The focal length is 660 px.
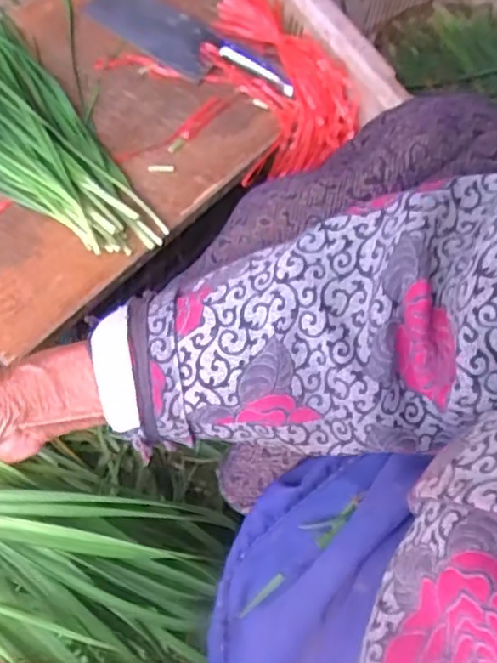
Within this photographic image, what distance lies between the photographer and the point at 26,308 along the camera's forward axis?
638 millimetres

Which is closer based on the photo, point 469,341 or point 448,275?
point 469,341

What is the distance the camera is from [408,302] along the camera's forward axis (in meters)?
0.353

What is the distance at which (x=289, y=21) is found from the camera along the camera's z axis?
0.866 meters

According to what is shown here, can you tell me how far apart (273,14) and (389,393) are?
641 mm

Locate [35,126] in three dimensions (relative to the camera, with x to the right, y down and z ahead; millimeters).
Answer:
(-228, -216, 707)

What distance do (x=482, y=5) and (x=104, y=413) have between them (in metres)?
1.059

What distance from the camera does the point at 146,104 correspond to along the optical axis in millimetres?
784

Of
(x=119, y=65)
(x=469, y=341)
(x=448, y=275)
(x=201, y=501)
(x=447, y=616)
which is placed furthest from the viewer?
(x=119, y=65)

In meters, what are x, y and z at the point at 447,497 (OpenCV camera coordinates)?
(0.082, 0.070, 0.275)

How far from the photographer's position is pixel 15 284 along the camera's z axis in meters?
0.645

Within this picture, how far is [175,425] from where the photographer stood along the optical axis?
384 millimetres

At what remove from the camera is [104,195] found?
26.88 inches

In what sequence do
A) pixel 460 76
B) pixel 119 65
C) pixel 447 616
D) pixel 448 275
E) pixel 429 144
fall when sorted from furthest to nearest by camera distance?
1. pixel 460 76
2. pixel 119 65
3. pixel 429 144
4. pixel 448 275
5. pixel 447 616

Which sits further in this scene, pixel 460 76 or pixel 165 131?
pixel 460 76

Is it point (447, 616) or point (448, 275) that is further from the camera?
point (448, 275)

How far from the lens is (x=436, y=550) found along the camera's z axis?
0.875 feet

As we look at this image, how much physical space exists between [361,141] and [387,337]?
0.328 m

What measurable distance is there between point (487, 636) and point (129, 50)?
2.515 feet

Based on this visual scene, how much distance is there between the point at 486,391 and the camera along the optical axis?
31.8 cm

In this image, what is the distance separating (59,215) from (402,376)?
437 millimetres

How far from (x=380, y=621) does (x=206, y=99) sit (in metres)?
0.663

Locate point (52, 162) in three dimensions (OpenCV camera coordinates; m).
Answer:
(-0.206, -0.173, 0.689)
